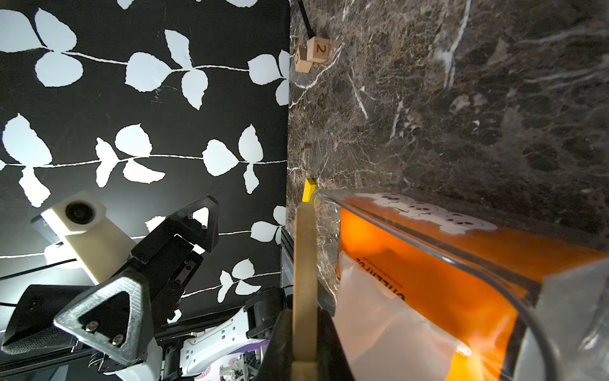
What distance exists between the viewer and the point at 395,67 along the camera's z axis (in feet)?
0.795

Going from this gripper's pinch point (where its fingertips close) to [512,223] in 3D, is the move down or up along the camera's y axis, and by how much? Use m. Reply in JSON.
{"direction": "up", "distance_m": 0.033}

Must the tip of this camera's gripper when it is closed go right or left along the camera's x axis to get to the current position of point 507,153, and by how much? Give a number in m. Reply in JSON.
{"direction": "right", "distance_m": 0.147}

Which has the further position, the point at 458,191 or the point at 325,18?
the point at 325,18

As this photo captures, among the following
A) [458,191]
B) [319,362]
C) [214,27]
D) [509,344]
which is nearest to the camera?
[319,362]

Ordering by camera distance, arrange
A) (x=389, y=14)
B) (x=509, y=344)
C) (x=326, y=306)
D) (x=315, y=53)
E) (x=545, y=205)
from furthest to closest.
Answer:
(x=326, y=306) > (x=315, y=53) > (x=389, y=14) > (x=545, y=205) > (x=509, y=344)

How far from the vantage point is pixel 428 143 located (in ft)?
0.689

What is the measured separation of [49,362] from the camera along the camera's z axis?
585mm

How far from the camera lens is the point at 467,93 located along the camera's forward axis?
0.572 ft

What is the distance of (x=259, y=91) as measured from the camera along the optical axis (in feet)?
2.032

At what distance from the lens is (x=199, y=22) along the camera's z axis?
1.741ft

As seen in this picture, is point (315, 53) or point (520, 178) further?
point (315, 53)

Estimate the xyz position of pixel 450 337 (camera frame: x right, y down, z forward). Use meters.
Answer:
(0.077, 0.068, 0.110)

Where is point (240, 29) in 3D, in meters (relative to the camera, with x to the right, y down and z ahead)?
(-0.163, -0.410, 0.564)

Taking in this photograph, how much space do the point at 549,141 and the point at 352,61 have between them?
0.253 meters

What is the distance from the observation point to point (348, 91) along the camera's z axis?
33.0 cm

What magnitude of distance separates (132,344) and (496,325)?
23.7 centimetres

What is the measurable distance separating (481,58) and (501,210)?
110 millimetres

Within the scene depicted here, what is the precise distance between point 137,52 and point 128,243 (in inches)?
19.39

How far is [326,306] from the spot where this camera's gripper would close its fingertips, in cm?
37.9

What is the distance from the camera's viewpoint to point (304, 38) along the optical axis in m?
0.473

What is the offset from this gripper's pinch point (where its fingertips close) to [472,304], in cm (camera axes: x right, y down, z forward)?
(8.1, -0.2, 0.7)

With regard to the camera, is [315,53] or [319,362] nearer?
[319,362]

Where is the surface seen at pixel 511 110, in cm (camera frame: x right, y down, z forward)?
(14.7, -5.6, 14.9)

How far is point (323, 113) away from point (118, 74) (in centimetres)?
49.9

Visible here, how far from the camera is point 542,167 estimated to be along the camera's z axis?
0.449 feet

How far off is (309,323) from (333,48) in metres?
0.403
